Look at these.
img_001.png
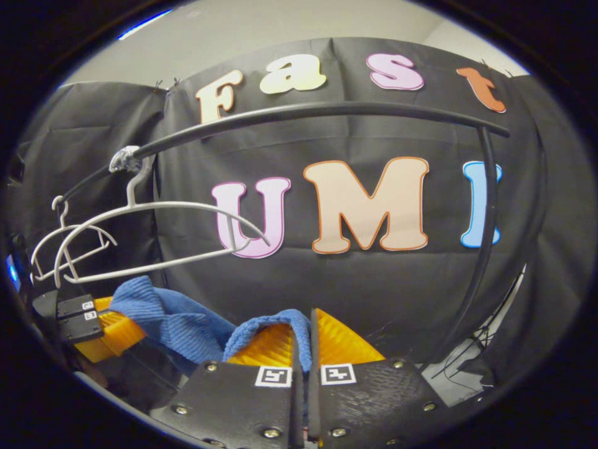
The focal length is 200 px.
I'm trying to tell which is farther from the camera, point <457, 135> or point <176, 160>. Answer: Point <176, 160>
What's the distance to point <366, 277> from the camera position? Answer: 0.581 m
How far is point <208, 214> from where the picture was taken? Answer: 0.677 m
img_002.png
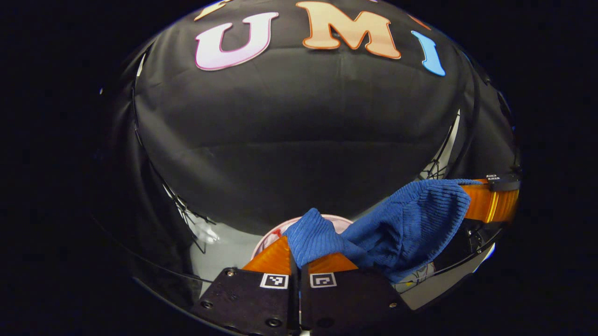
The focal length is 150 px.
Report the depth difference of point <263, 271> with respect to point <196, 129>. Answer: -0.331 m
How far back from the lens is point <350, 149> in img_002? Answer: 0.464 m
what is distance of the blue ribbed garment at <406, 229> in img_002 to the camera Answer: 0.133 m
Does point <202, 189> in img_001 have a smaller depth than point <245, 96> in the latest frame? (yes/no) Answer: No
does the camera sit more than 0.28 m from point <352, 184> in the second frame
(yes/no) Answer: Yes
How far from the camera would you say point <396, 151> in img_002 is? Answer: 0.452 m
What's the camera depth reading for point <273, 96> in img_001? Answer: 0.558 m
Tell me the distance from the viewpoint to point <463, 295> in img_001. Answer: 0.471 m
